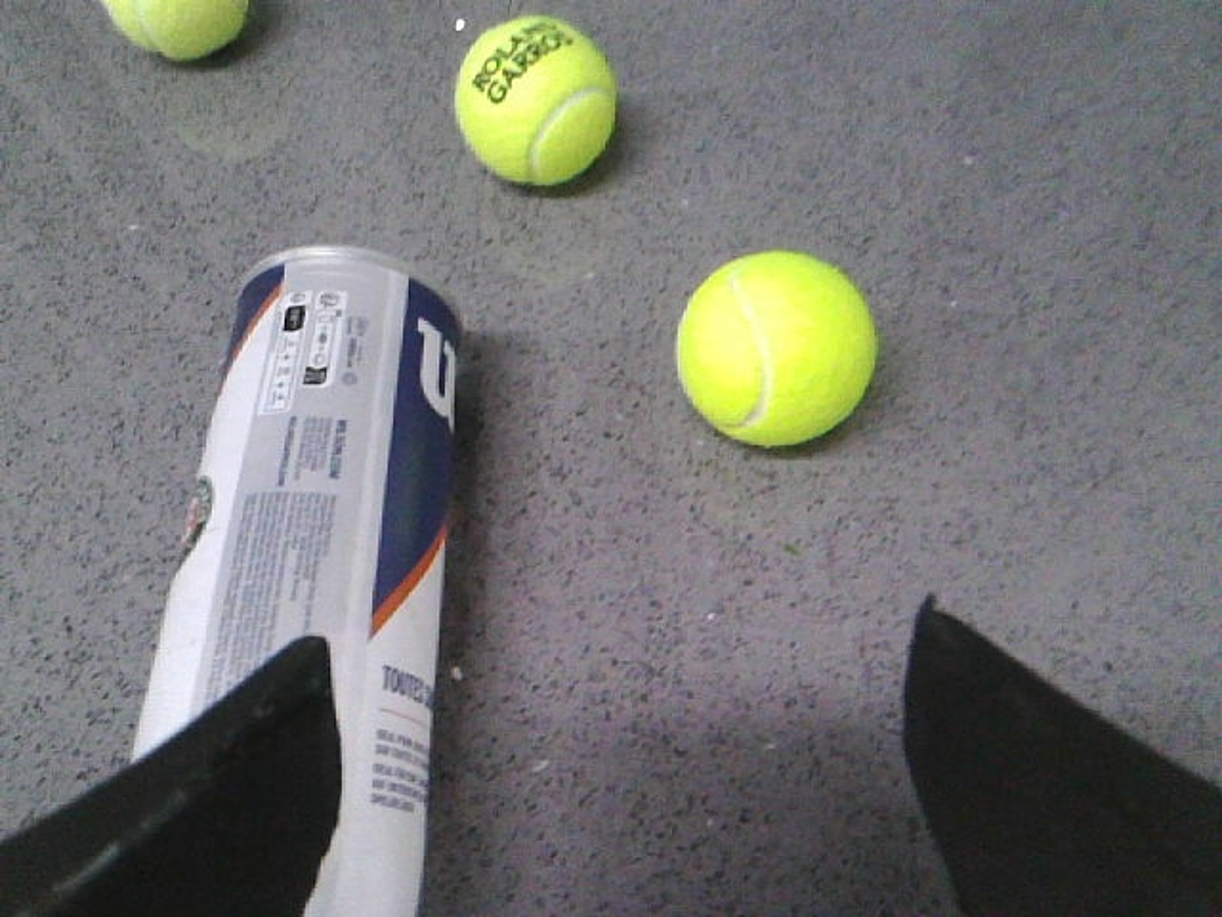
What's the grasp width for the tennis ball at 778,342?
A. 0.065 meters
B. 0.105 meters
A
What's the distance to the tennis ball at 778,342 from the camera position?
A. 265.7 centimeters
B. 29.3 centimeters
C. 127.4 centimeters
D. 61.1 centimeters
B
